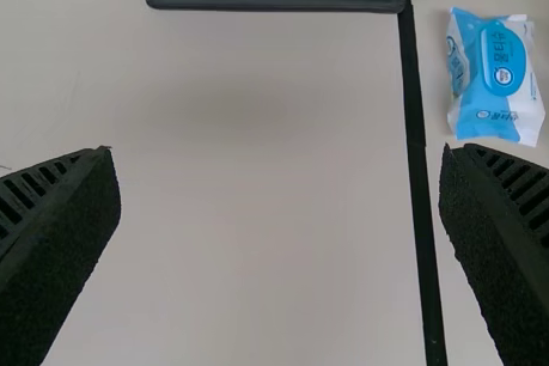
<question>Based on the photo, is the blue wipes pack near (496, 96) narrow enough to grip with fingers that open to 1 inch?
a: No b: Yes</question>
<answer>a</answer>
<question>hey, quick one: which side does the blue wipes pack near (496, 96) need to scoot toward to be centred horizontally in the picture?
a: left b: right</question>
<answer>a</answer>
